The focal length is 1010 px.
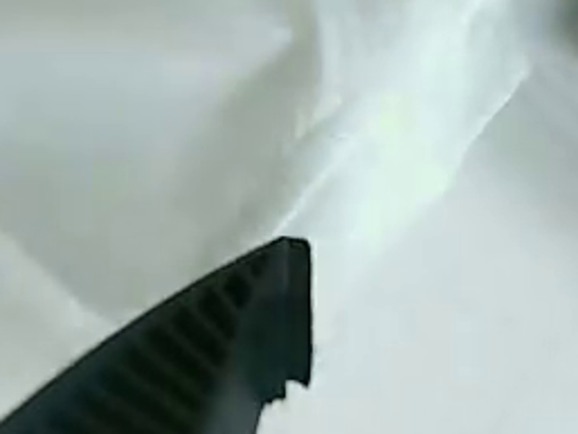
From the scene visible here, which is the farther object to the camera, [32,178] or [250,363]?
[32,178]

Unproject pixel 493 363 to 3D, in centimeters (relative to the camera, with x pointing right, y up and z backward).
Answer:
(4.9, -3.5, -24.2)

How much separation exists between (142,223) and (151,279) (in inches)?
0.50

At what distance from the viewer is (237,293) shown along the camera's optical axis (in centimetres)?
12.5

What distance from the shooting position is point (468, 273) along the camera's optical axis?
238mm

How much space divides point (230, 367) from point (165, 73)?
0.399 ft

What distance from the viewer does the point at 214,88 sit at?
0.734 feet

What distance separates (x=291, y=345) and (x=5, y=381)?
0.386 feet

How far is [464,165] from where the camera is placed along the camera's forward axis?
0.234 meters

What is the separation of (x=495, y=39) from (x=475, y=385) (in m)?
0.082

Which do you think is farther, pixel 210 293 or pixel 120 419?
pixel 210 293

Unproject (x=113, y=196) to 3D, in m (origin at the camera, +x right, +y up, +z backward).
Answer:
(-0.038, 0.005, -0.225)

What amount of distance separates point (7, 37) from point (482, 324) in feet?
0.410

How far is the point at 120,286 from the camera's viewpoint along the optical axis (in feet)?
0.749

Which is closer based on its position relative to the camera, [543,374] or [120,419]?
[120,419]

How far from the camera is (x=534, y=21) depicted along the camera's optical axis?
0.755 feet

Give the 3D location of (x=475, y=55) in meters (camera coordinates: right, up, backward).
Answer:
(0.043, 0.037, -0.230)

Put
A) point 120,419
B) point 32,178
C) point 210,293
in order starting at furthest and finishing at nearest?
point 32,178 > point 210,293 > point 120,419

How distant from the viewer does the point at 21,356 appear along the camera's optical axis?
22.8cm

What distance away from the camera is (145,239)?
0.746 feet

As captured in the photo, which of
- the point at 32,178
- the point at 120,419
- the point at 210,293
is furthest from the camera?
the point at 32,178

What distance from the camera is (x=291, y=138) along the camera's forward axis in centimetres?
22.8

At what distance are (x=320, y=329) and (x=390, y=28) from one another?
0.232 ft
